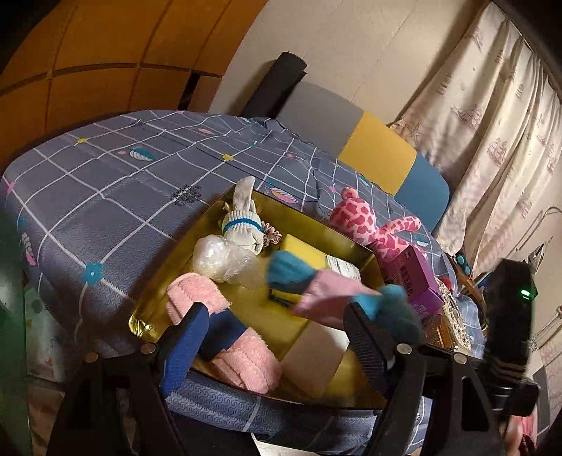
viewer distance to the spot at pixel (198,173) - 39.4cm.
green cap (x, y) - No green cap in this image.
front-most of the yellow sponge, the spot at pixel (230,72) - The yellow sponge.
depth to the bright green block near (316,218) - Bright green block not found.
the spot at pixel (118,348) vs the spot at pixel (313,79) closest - The spot at pixel (118,348).
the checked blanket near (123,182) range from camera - 27.7cm.
